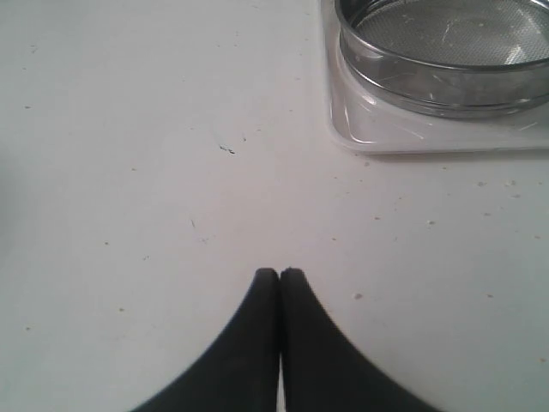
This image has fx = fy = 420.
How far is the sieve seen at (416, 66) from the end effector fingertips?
approximately 22.6 centimetres
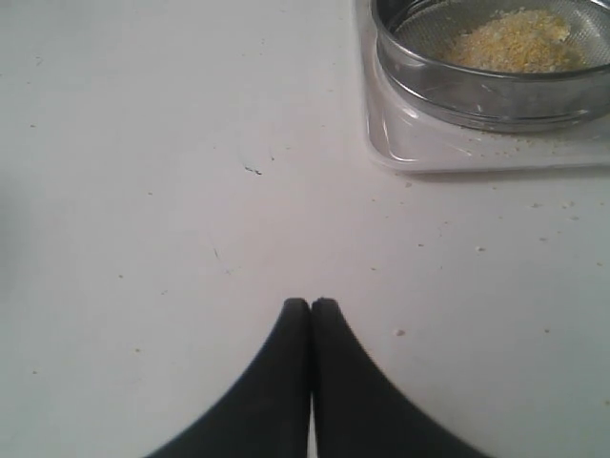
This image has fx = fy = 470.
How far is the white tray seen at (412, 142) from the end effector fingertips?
approximately 22.8 centimetres
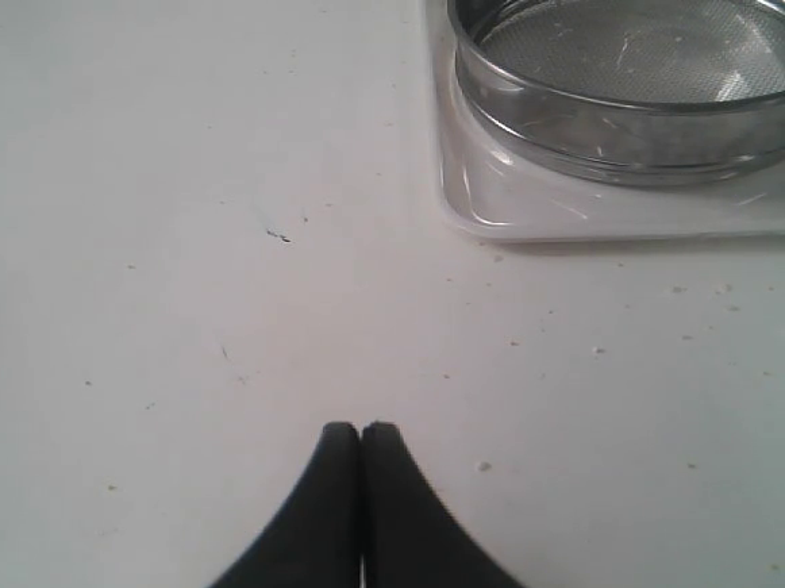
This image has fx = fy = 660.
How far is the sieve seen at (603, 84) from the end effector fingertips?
approximately 33.2 centimetres
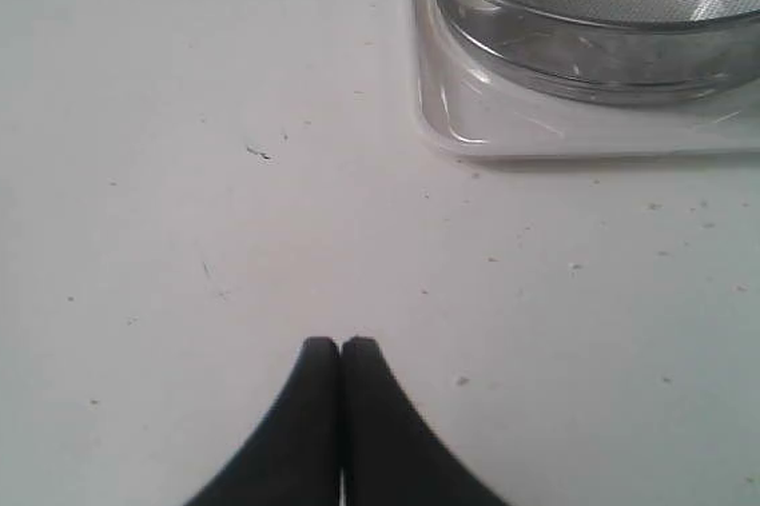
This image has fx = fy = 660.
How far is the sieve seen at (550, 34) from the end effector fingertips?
approximately 22.9 centimetres
